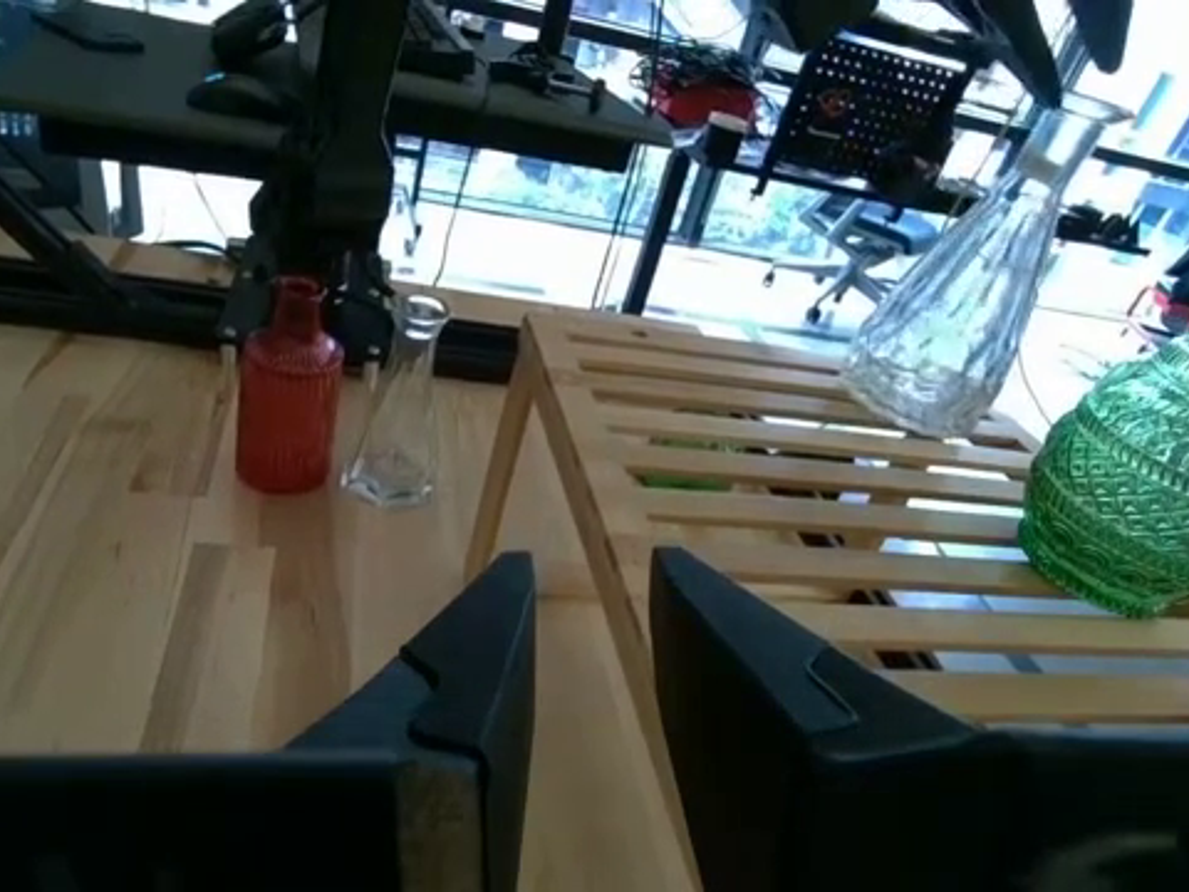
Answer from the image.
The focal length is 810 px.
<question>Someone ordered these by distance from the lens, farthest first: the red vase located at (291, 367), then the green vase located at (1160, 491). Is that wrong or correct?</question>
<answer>correct</answer>
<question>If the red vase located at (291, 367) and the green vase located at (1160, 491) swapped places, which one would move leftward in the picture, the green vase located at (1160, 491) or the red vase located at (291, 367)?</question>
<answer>the green vase</answer>
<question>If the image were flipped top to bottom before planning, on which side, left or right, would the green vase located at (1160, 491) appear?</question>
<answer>right</answer>
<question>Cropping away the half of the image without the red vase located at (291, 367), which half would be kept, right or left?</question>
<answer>left</answer>
